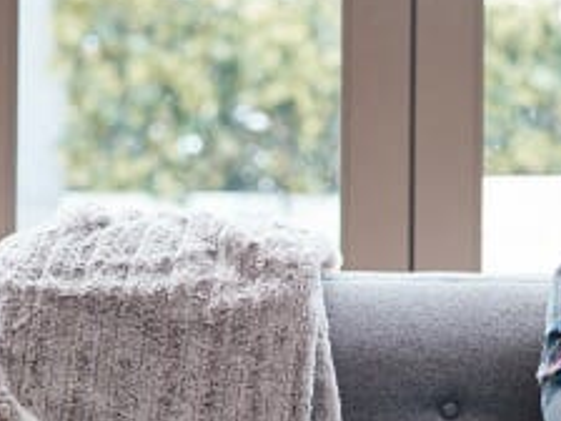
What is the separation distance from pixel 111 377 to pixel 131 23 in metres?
1.40

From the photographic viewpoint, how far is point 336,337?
270cm

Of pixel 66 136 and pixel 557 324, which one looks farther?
pixel 66 136

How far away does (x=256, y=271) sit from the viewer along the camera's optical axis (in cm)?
264

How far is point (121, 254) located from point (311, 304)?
0.26 m

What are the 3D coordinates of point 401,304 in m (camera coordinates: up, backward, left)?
(-0.13, -2.74, -0.16)

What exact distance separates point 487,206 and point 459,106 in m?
0.20

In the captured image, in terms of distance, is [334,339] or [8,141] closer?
[334,339]

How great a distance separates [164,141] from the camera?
152 inches

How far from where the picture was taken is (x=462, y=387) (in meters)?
2.66

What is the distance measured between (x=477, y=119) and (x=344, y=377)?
4.04ft

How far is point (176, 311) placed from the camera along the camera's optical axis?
261cm

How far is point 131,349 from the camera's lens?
8.54 ft

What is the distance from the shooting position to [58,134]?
386 cm

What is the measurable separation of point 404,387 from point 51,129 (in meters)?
1.39

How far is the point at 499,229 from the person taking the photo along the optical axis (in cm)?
382

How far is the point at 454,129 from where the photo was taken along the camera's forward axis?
3807mm

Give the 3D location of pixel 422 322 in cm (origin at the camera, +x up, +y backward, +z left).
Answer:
(-15, -271, -19)

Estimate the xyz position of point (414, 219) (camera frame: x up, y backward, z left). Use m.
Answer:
(-0.02, -3.81, -0.25)

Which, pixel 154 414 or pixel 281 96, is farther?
pixel 281 96

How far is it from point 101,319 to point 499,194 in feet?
4.50
